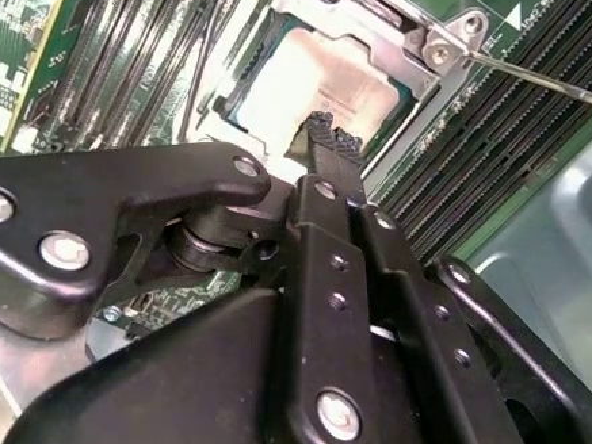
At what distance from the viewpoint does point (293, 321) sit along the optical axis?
0.08 meters

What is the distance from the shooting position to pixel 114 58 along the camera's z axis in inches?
6.70

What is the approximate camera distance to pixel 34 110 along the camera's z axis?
0.530ft

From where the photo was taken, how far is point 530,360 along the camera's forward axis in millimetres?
104

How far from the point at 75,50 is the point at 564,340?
0.18m

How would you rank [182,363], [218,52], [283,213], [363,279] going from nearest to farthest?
[182,363]
[363,279]
[283,213]
[218,52]

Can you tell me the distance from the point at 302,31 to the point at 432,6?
1.62 inches

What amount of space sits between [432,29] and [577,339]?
103 millimetres

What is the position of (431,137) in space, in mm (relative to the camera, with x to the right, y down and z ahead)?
(47, -30, 189)

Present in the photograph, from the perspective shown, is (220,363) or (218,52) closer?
(220,363)

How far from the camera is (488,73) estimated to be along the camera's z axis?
17.6 centimetres

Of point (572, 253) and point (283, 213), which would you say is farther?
point (572, 253)

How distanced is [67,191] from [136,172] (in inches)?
0.60

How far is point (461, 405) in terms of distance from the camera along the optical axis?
75 mm

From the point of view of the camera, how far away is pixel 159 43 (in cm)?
16.8

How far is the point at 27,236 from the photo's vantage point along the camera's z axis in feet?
0.22

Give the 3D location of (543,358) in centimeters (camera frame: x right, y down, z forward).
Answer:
(4.8, 2.6, 10.7)

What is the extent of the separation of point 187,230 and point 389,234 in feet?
0.15

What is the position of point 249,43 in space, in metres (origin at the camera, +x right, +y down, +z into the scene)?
(-0.015, -0.056, 0.167)

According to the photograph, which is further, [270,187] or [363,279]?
[270,187]

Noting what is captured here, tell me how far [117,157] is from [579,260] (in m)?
0.15

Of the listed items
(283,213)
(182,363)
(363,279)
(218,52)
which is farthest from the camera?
(218,52)

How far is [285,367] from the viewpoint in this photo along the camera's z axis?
0.07 metres
